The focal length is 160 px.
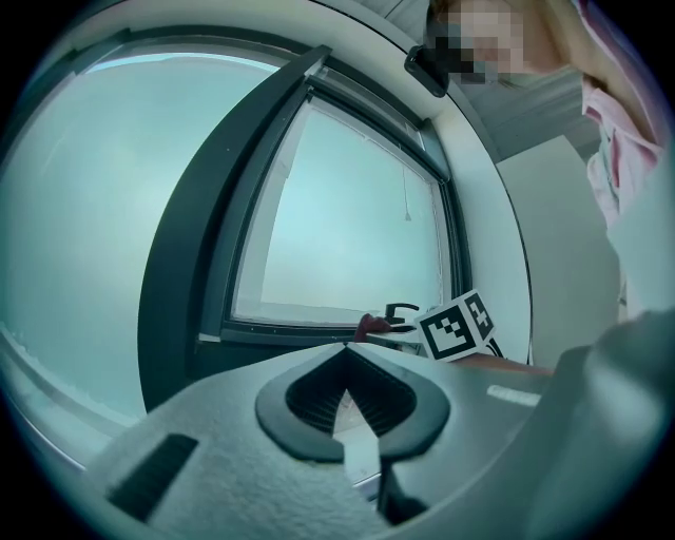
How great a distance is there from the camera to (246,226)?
0.26 metres

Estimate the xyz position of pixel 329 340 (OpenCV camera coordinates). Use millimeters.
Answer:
(-22, 134, 280)

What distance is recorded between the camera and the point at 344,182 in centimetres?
46.0

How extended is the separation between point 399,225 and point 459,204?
45.9cm

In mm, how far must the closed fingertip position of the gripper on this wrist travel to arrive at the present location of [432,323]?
116

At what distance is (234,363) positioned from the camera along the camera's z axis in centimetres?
20.3

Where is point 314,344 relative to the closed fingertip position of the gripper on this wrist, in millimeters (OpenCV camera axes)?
(-56, 83, 157)

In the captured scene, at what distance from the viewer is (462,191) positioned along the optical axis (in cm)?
69.9

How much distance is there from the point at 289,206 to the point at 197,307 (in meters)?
0.29

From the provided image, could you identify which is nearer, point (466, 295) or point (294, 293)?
point (466, 295)

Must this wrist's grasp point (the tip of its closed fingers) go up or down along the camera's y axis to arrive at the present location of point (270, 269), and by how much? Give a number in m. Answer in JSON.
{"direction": "up", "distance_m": 0.051}

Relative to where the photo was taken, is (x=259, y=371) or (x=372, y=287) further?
(x=372, y=287)

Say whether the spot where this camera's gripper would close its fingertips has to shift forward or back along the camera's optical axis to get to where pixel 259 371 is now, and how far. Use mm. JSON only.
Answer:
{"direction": "back", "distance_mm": 42}

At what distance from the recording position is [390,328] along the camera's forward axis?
27.1 cm

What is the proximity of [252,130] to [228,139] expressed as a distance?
0.05m

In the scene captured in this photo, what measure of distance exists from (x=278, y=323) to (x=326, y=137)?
58.5cm

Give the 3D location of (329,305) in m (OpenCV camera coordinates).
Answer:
(-0.029, 0.089, 0.376)

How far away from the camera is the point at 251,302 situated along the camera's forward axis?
292mm

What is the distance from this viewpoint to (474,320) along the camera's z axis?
0.14 meters

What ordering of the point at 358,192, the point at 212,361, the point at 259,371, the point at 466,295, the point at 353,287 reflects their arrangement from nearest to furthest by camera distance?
the point at 259,371 → the point at 466,295 → the point at 212,361 → the point at 353,287 → the point at 358,192

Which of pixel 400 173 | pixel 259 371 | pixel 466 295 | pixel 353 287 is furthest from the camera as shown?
pixel 400 173

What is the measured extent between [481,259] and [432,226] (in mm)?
281

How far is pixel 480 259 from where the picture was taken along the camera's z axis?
601 mm

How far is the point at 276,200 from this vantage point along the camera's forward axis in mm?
348

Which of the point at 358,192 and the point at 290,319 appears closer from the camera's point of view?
the point at 290,319

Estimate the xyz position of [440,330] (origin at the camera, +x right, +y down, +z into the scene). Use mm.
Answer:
(114, 72, 160)

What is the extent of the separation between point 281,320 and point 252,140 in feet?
1.20
